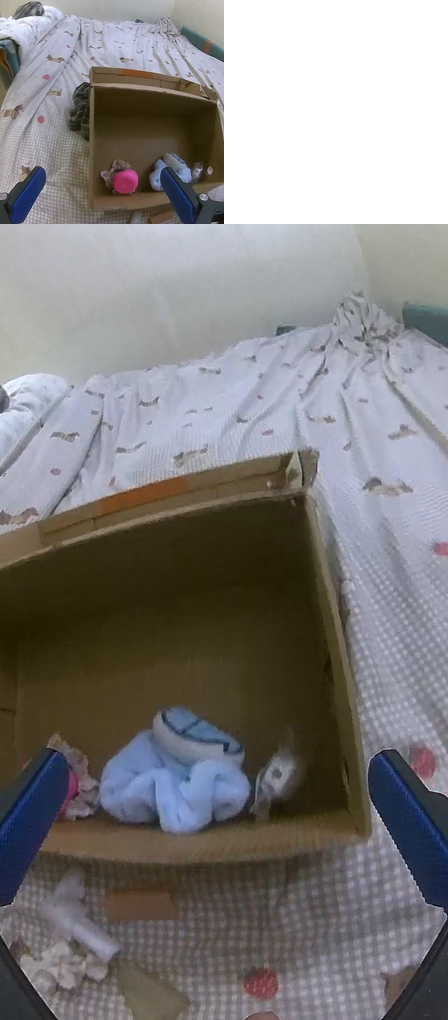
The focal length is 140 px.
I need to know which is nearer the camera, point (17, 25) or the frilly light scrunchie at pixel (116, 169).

The frilly light scrunchie at pixel (116, 169).

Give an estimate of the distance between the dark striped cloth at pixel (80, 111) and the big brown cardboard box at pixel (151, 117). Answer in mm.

171 mm.

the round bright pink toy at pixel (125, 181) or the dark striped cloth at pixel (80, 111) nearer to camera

The round bright pink toy.

